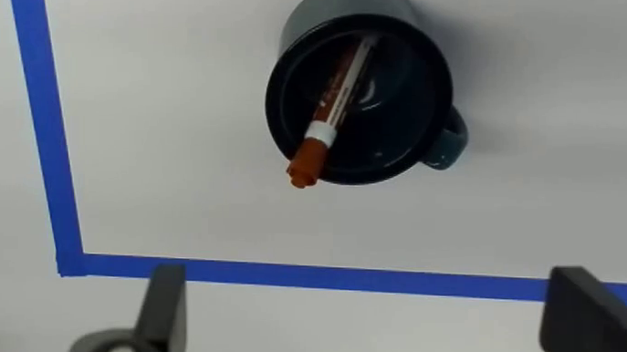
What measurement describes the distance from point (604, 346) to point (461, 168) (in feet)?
1.239

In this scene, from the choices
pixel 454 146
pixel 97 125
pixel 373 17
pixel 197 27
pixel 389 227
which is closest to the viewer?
pixel 373 17

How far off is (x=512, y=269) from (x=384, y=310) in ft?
0.355

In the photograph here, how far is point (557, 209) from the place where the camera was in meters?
0.528

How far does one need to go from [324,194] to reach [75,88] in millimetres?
203

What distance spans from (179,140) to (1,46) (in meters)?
0.142

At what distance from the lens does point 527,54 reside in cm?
46.8

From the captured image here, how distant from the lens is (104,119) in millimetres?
488

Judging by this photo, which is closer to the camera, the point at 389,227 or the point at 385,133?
the point at 385,133

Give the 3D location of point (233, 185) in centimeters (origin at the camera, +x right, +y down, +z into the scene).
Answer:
(-6.3, 0.7, 51.7)

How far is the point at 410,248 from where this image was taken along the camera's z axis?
0.547m

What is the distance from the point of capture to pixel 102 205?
52.7cm

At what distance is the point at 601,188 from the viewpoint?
0.519 meters

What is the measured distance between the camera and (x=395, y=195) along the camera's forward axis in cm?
52.3

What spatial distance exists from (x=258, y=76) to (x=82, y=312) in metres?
0.281

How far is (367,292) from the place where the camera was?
57.0 centimetres

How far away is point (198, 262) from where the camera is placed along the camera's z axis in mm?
555

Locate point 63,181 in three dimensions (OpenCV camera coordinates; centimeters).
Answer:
(-19.9, 0.4, 51.5)

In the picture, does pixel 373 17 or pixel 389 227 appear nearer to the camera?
pixel 373 17

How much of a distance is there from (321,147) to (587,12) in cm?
19.9

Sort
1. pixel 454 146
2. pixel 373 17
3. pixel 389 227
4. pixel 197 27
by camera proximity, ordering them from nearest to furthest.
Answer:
pixel 373 17 < pixel 454 146 < pixel 197 27 < pixel 389 227

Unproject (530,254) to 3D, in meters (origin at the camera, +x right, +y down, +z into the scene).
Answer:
(0.170, 0.063, 0.550)

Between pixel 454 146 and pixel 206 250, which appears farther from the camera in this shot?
pixel 206 250
